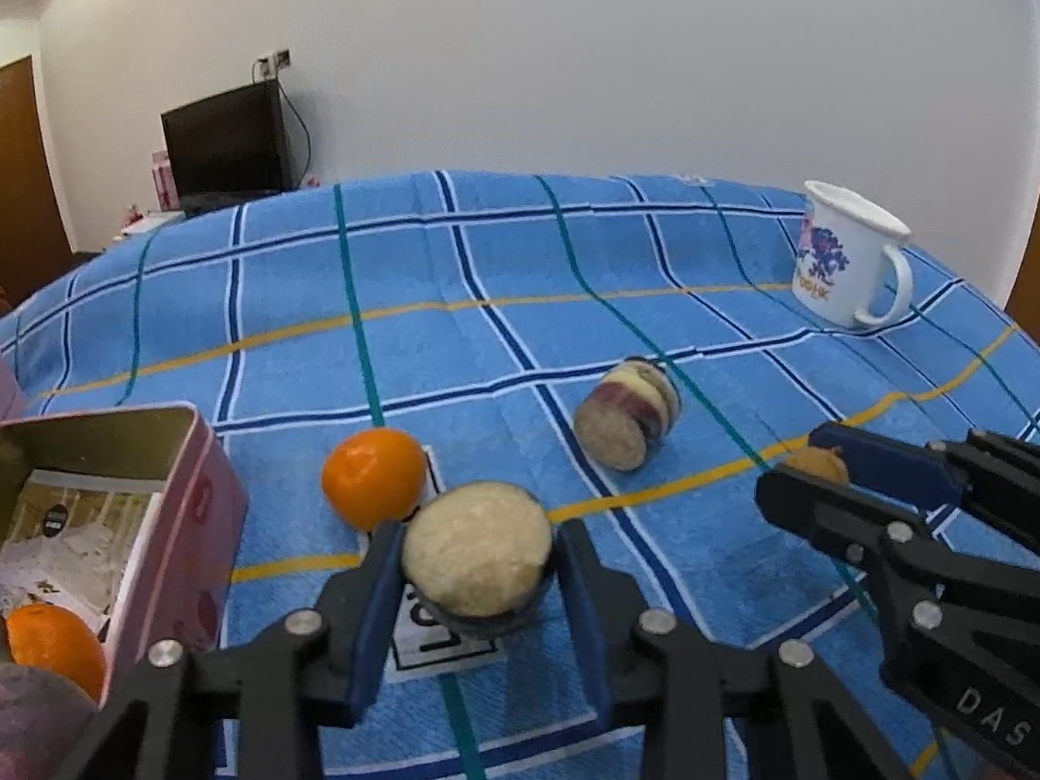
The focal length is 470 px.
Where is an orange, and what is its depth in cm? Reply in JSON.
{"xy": [376, 472], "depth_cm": 15.6}
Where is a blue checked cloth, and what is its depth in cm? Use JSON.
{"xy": [488, 340], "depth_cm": 25.7}
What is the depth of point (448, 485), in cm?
18.5
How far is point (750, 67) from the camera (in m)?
0.808
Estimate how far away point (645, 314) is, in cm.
28.4
